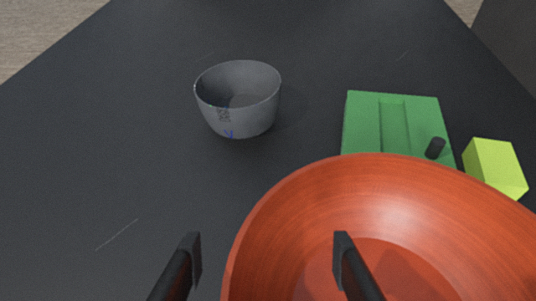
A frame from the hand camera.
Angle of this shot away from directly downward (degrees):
43 degrees
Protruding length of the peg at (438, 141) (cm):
2cm
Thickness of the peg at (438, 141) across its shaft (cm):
1cm
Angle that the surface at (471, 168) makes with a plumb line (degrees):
0 degrees
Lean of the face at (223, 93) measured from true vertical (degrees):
15 degrees
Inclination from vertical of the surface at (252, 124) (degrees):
8 degrees
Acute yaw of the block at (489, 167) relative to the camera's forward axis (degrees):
20 degrees
